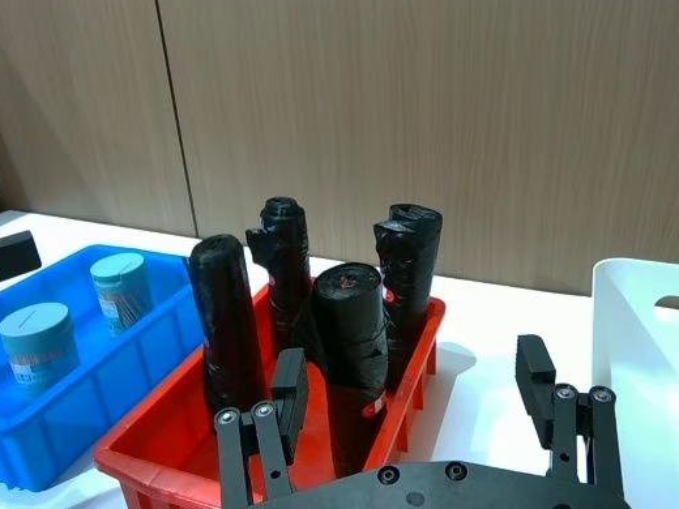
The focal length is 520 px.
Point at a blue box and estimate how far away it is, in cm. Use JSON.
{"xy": [34, 436], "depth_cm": 35.5}
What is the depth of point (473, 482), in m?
0.10
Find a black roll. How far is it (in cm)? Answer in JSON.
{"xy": [235, 384], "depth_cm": 39.0}
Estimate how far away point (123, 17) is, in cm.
67.0
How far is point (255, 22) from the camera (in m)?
0.62
